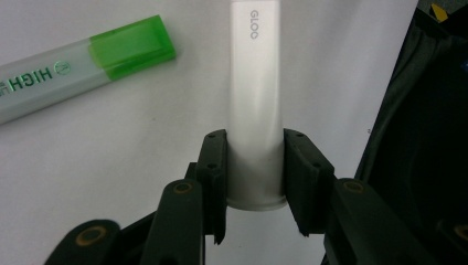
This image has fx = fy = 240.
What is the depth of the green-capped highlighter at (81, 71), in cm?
12.0
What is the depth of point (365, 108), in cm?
17.4
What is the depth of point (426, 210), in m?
0.232
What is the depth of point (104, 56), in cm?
12.5
